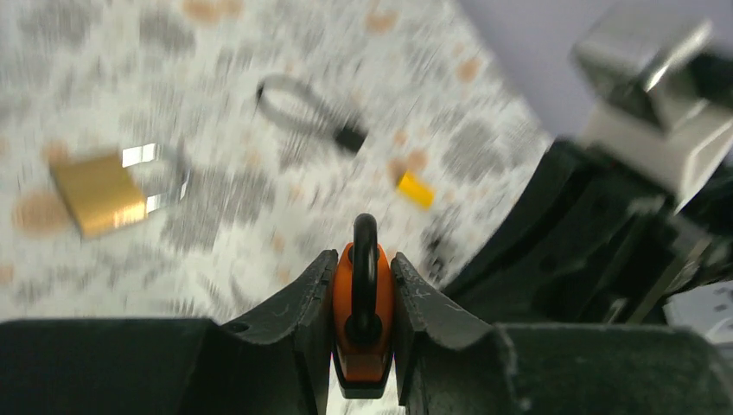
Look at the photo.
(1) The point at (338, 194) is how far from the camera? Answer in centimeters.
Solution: 43.5 cm
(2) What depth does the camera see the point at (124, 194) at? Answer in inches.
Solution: 12.3 in
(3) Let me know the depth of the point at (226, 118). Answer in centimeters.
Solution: 40.3 cm
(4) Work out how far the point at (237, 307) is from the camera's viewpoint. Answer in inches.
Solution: 13.3 in
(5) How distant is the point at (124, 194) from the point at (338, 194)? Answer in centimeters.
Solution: 21.1 cm
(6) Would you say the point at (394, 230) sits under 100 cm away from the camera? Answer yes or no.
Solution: yes
